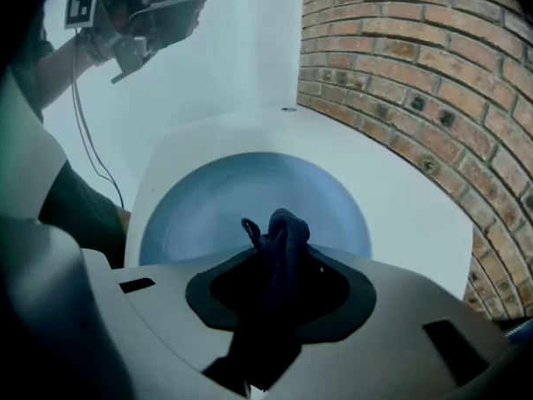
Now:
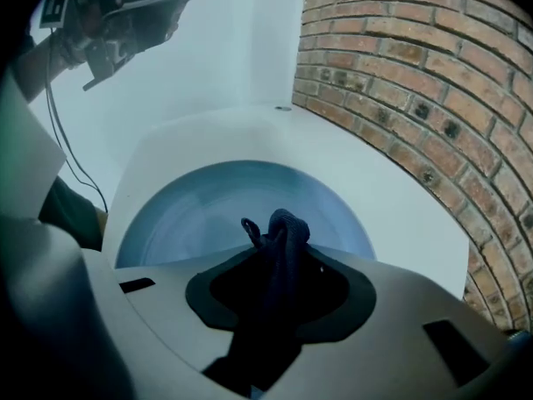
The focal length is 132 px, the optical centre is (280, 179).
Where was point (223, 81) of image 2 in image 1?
[231, 86]
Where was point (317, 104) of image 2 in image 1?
[321, 104]
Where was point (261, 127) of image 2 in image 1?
[269, 127]
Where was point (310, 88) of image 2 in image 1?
[314, 88]
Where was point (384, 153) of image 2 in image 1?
[386, 146]
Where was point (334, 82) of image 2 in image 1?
[335, 81]
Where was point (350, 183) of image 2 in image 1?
[352, 173]
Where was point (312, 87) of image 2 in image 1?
[315, 87]
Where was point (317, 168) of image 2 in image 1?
[322, 161]
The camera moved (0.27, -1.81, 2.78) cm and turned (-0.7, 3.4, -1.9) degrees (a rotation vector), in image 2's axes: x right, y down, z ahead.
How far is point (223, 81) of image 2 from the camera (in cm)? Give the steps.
Match in image 1: (231, 86)
Lens distortion: too large to triangulate
Depth by eye ≈ 40.9 cm
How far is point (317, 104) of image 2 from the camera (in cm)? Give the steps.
Match in image 1: (321, 104)
Lens distortion: too large to triangulate
Depth by eye ≈ 45.7 cm
